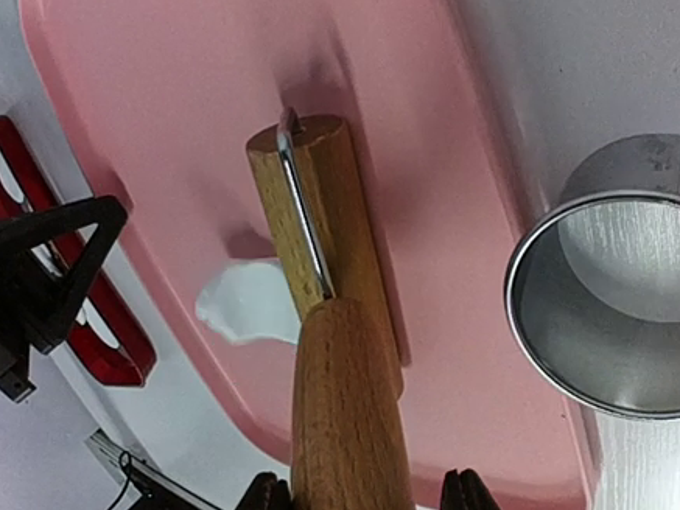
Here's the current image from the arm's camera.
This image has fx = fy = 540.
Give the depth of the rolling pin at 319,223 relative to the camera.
It's 14.7 cm away.
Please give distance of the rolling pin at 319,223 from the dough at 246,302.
I'd say 7.7 cm.
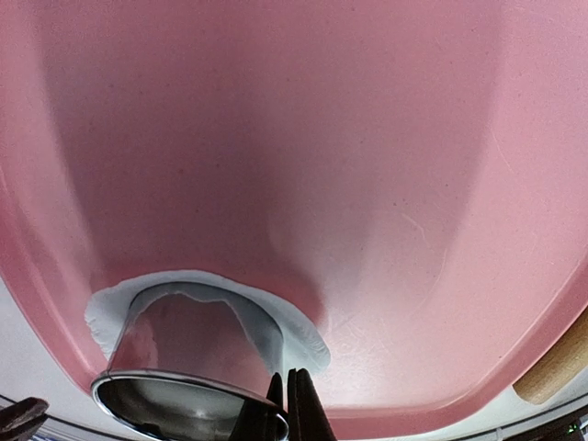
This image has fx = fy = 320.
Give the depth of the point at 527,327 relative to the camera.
It's 10.4 cm away.
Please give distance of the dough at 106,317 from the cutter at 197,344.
I'd say 4.3 cm.
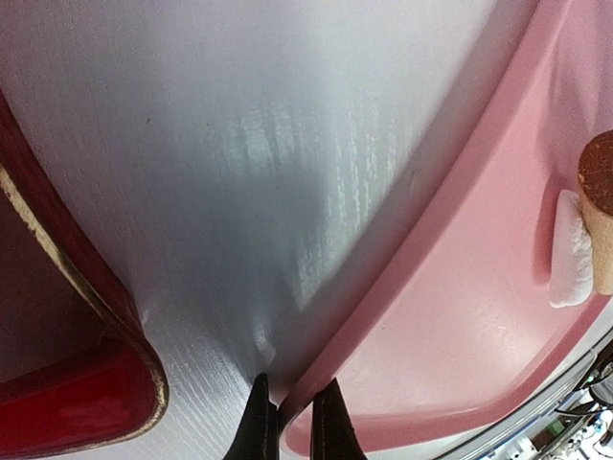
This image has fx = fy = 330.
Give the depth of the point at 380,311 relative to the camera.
It's 8.6 cm away.
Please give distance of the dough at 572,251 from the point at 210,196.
I'd say 13.7 cm.
